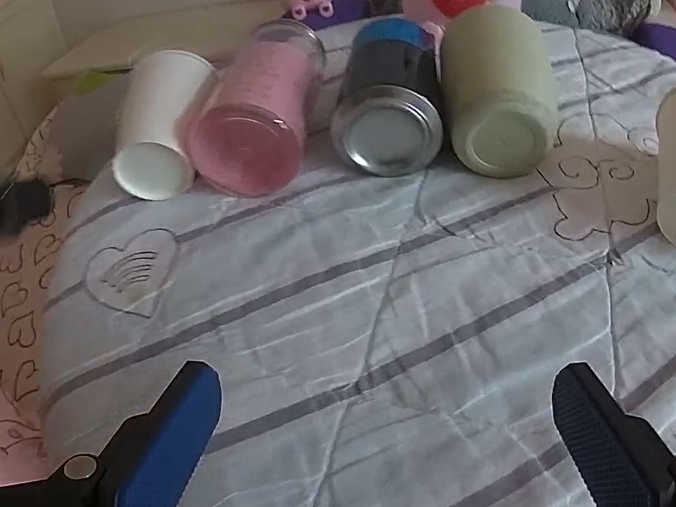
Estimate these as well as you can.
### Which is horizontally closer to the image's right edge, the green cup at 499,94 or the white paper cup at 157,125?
the green cup

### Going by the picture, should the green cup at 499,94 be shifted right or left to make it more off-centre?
right

